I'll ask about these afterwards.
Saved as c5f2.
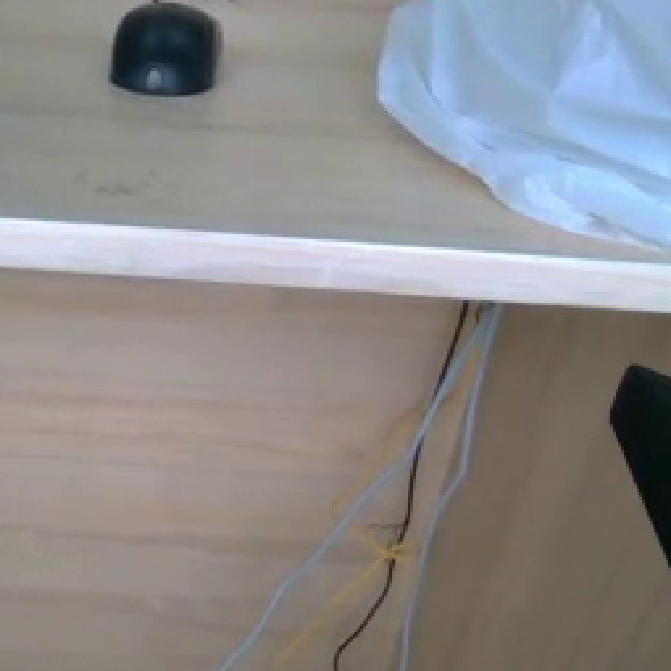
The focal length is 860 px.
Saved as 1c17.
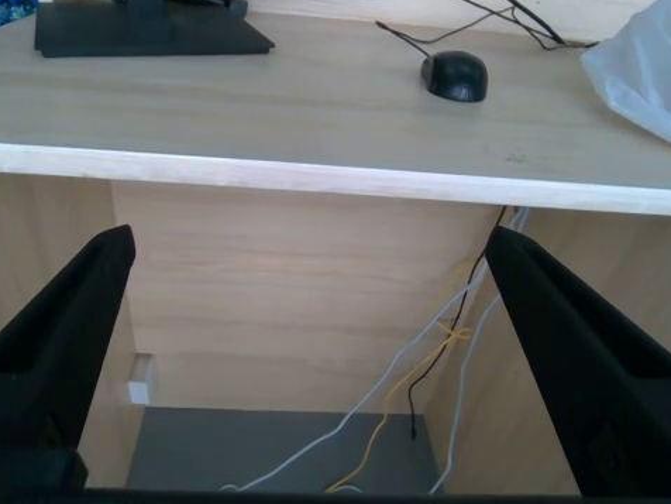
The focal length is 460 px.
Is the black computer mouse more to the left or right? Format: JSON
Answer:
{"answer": "right"}
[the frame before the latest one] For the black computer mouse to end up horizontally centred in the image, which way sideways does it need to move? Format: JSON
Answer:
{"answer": "right"}
